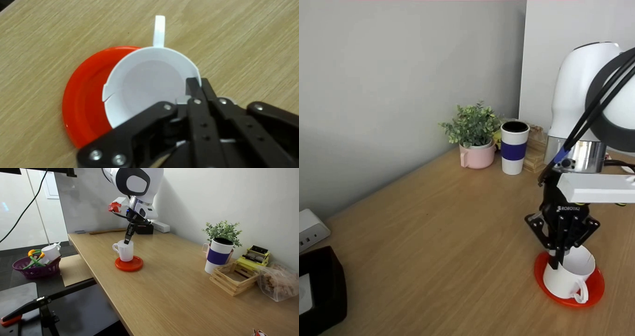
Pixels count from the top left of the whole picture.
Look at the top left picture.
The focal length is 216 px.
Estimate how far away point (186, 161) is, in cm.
8.4
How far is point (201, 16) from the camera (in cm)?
26.4
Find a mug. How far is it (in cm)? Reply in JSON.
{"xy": [151, 83], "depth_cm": 18.4}
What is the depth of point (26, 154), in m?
0.236
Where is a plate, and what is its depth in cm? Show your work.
Pixel: (79, 100)
Opposite edges: (74, 145), (110, 47)
Apparent span = √((110 − 74)² + (145 − 47)²) = 104 px
Physical span ≈ 11.6 cm
Distance = focal length × physical span / apparent span = 216 × 11.6 / 104 = 24.1 cm
